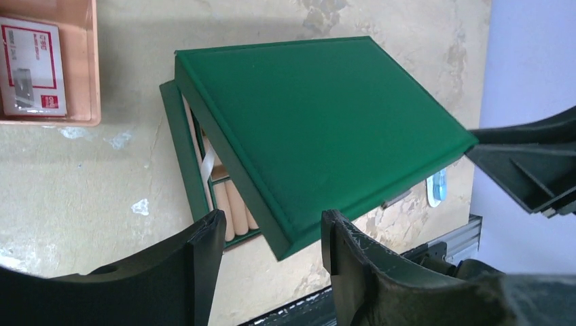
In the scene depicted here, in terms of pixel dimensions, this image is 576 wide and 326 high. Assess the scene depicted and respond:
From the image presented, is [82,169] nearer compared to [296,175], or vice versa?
[296,175]

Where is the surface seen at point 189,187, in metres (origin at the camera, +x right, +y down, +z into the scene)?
(-0.106, 0.023, 0.300)

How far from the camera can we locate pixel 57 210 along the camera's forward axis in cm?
25.3

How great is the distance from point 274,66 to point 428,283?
212 mm

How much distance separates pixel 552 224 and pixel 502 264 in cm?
16.4

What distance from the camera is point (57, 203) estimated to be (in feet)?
0.827

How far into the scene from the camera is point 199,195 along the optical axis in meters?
0.275

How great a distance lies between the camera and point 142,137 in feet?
0.934

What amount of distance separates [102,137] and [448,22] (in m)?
0.637

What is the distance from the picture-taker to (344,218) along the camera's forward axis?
0.422 feet

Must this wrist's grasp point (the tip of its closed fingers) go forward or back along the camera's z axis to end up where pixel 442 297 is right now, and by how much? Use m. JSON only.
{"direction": "back", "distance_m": 0.105}

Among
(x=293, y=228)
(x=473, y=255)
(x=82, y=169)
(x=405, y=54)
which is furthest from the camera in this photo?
(x=473, y=255)

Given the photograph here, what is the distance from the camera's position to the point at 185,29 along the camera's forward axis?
0.294m

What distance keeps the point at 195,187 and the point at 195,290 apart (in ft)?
0.635

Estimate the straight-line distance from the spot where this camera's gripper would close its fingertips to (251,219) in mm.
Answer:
166

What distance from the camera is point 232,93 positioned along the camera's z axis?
8.22 inches

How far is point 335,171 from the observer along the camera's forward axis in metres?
0.196

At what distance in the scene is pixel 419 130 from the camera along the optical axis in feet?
0.826

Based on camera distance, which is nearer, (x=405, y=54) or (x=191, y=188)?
(x=191, y=188)

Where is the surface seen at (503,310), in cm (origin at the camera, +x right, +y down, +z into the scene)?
(2.3, 1.6, 3.2)

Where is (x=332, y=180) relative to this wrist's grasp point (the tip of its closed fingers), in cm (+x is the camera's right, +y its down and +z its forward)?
(3.4, -1.6, 4.3)

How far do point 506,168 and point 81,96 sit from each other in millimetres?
382

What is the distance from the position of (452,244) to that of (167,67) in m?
0.732

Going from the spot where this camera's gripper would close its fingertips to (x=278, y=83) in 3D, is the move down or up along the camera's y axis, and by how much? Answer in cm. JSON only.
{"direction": "up", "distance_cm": 8.9}

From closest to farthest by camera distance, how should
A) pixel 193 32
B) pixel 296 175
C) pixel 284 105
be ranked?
pixel 296 175 → pixel 284 105 → pixel 193 32

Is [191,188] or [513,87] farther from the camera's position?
[513,87]

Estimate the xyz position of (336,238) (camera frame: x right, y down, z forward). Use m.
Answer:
(0.017, 0.029, 0.115)
